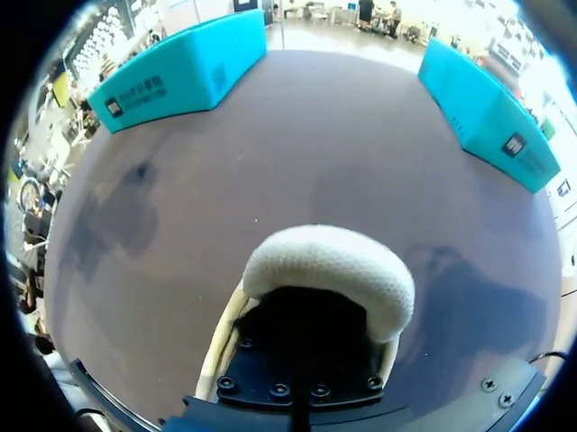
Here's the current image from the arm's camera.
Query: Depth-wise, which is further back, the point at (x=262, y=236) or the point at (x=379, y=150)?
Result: The point at (x=379, y=150)
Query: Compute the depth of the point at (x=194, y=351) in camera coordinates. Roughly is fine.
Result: 5 inches
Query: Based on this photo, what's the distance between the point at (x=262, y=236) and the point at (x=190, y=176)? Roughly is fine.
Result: 5 inches
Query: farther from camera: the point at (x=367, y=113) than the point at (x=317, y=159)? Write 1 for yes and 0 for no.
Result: 1
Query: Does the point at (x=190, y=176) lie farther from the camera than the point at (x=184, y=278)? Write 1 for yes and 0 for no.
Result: 1
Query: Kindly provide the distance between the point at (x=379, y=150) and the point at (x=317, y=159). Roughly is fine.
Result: 3 inches
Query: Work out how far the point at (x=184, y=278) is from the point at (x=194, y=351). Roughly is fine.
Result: 3 inches
